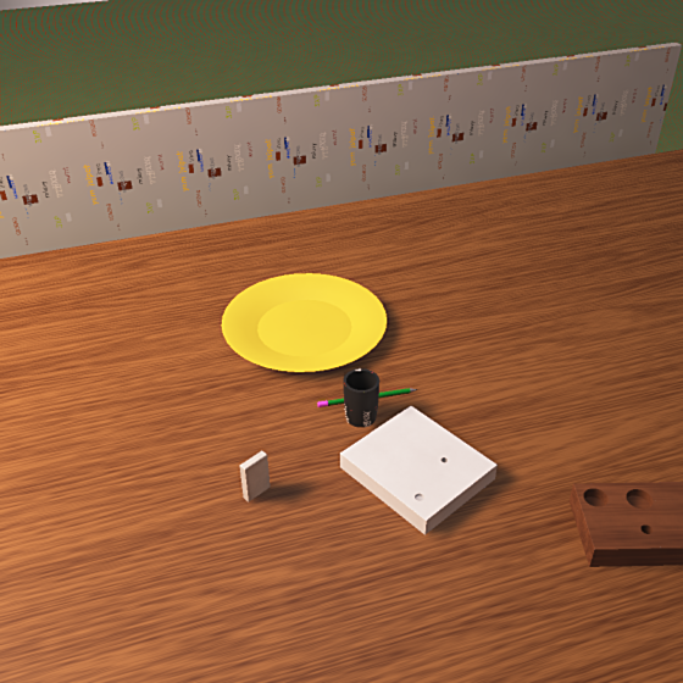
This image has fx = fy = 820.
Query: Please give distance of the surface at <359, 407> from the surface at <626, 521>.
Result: Approximately 13.7 inches.
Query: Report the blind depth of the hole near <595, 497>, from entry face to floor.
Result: Approximately 0.6 inches.
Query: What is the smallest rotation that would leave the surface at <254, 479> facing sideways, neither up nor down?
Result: Approximately 0°.
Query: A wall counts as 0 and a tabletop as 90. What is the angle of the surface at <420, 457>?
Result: Approximately 90°.
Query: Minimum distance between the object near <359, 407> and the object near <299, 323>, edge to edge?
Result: Approximately 2.6 inches.
